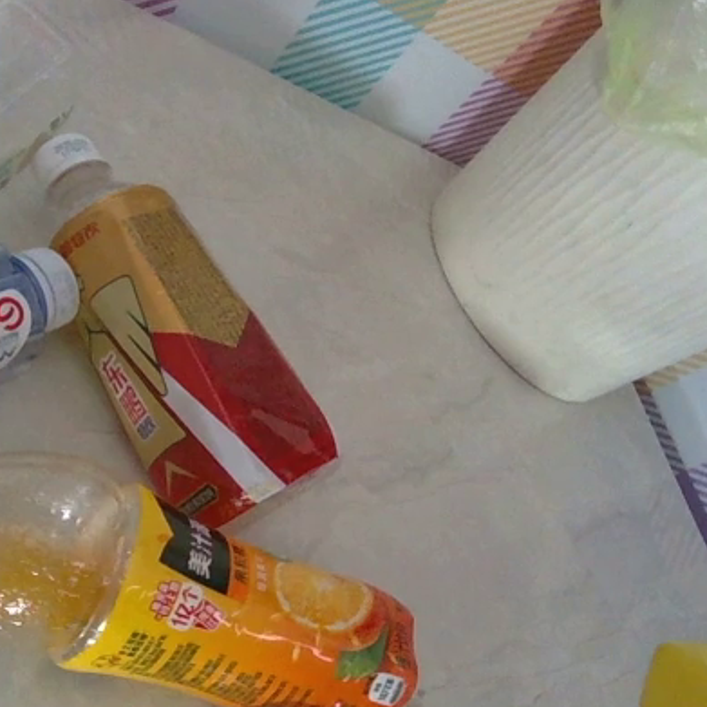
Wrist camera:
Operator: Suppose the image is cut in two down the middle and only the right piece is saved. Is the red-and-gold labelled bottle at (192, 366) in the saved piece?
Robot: No
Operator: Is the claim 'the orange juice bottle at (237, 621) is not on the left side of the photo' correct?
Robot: No
